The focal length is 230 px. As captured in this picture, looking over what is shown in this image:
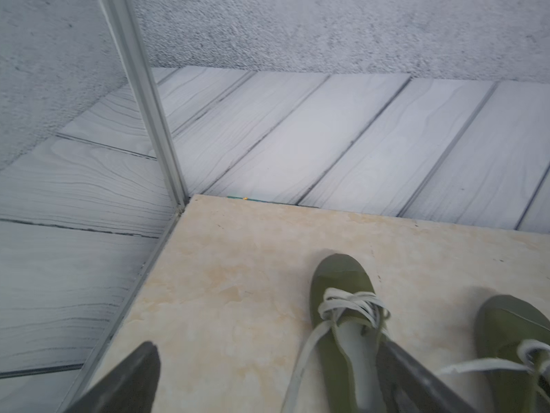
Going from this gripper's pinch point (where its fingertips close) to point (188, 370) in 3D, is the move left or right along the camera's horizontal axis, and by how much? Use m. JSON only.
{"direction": "left", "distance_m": 0.110}

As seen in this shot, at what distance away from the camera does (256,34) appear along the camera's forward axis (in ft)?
1.375

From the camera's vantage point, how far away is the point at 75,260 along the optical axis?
332 millimetres

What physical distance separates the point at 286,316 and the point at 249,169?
287 mm

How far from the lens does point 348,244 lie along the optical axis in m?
0.456

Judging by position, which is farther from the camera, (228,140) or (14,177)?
(228,140)

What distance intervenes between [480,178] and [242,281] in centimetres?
46.7

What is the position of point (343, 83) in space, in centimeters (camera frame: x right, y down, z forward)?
(11.5, -19.5, 41.1)

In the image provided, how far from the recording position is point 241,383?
28.5 cm

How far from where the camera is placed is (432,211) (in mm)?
505

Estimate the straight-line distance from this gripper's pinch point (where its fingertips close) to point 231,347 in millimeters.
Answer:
264

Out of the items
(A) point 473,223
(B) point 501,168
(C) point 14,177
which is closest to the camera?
(C) point 14,177

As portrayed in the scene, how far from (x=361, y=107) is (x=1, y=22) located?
1.557ft

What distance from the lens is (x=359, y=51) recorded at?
415mm

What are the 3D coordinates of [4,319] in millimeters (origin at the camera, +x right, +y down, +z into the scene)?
(-324, 126, 250)

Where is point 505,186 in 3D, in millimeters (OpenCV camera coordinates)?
(423, -34, 455)

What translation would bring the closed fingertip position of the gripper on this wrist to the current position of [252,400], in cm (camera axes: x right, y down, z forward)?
(-2.2, 17.0, 18.3)

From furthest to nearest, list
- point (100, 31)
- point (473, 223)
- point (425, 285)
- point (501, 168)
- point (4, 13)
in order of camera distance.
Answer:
1. point (473, 223)
2. point (501, 168)
3. point (425, 285)
4. point (100, 31)
5. point (4, 13)

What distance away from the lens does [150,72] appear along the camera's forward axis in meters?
0.371

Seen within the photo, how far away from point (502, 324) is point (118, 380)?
44.4 centimetres

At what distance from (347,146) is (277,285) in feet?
0.905

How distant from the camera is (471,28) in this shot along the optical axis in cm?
36.8

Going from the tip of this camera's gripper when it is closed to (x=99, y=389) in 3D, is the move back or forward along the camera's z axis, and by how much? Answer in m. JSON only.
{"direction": "back", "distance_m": 0.031}

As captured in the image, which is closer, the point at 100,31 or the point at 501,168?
the point at 100,31

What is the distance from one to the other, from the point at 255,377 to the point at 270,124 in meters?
0.392

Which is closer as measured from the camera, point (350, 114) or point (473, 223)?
point (350, 114)

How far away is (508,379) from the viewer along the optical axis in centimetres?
26.8
